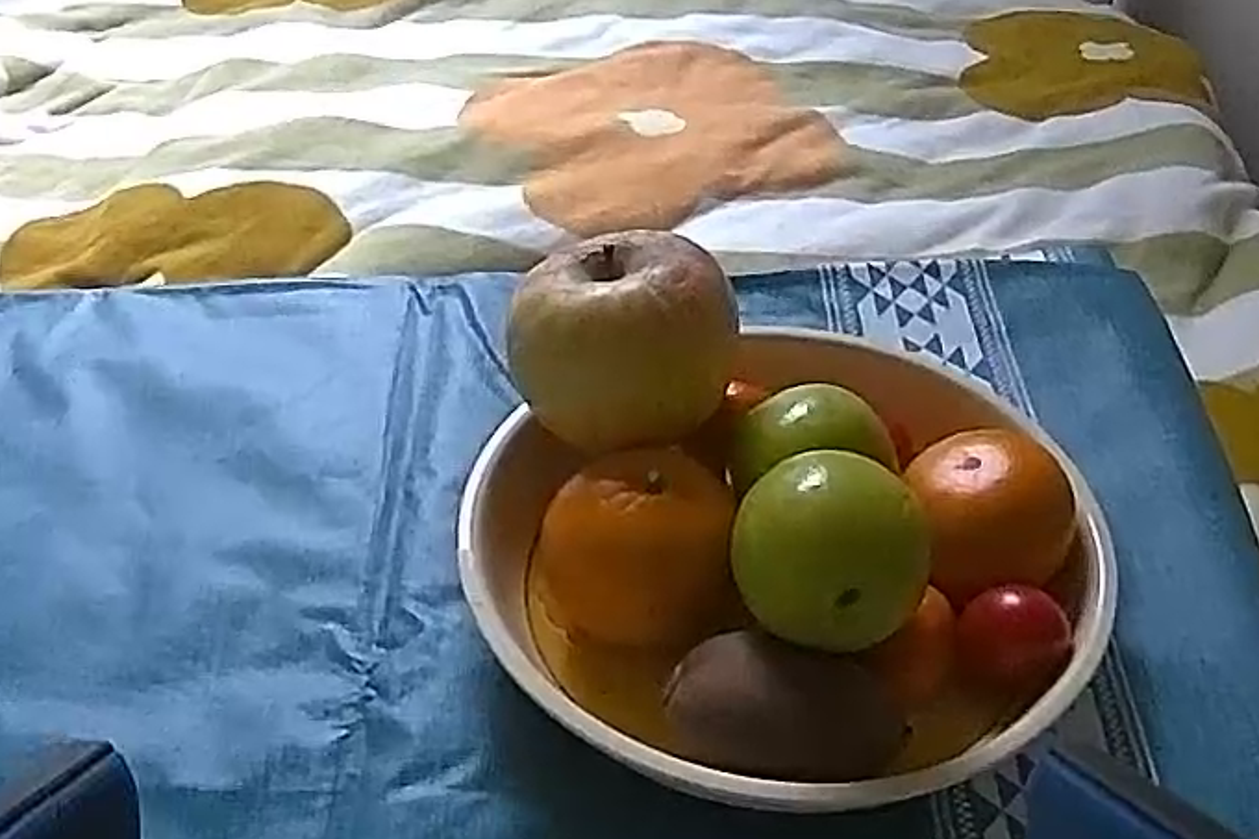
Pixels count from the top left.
1. Is the blue cloth at <186, 550> closer to the image's right edge than to its left edge?
No.
2. If I nudge the small red fruit at <1013, 634> closer to the yellow-green apple, which way does it travel in the photo, left or right?
Left.
3. A tight bounding box around the small red fruit at <1013, 634> must grow to also include the yellow-green apple. Which side edge has to be pushed outward, the right or left one?
Left.
4. If each object's y is its pixel distance from the top edge of the image, which is farther from zero, the yellow-green apple or the kiwi?
The kiwi.
